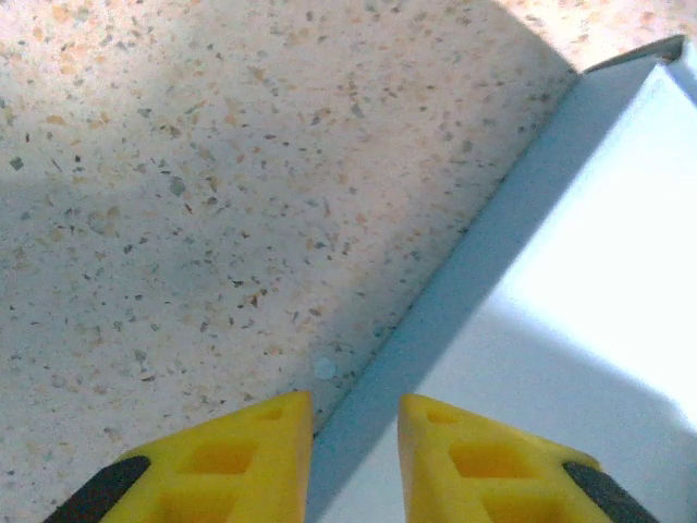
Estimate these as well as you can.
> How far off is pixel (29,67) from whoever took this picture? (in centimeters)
10.3 cm, roughly.
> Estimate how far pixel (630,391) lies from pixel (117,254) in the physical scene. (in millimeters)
roughly 185 mm
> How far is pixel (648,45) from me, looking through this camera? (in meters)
Roughly 0.123 m.
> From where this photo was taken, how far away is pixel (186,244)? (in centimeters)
12.1 cm, roughly.
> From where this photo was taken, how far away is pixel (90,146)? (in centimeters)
The camera is 11.0 cm from pixel (90,146).
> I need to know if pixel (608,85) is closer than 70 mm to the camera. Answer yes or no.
No
